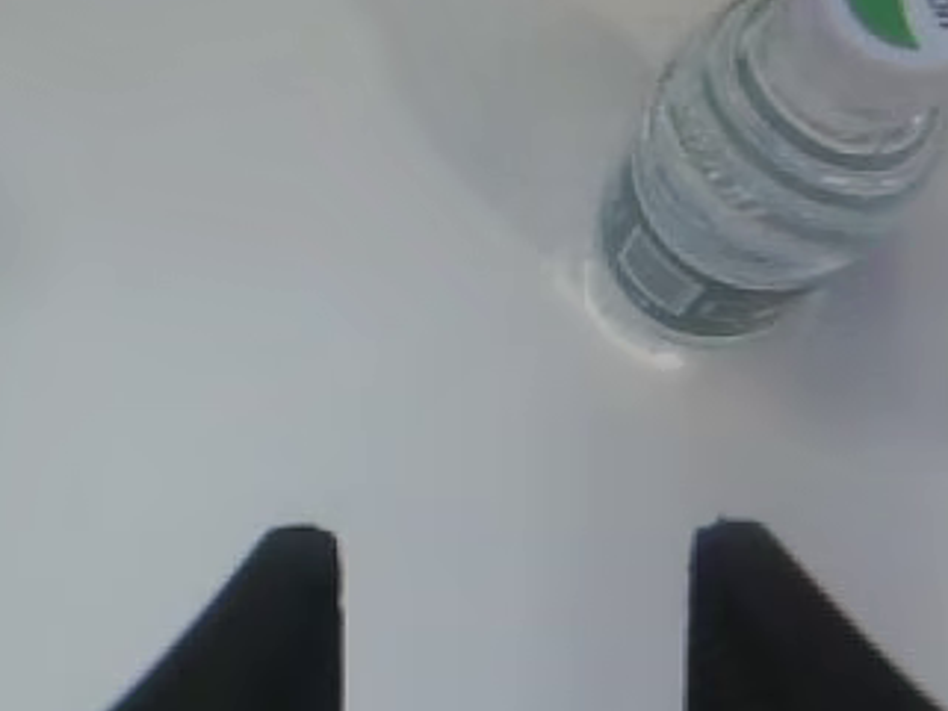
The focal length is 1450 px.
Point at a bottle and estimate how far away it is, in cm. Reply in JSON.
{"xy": [790, 140], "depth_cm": 27.1}
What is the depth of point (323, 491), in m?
0.381
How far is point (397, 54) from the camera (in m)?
0.415
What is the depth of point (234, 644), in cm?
9.6
